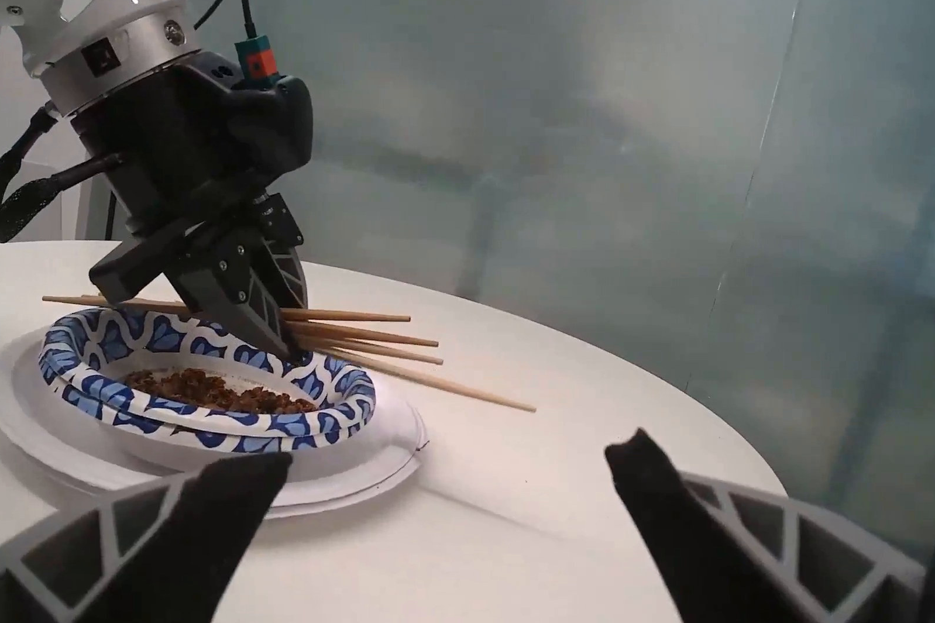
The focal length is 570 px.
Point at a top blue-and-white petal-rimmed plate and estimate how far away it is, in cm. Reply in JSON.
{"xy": [93, 345], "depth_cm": 31.1}
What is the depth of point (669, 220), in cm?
95.7
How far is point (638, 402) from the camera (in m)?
0.63
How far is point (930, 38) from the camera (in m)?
0.78
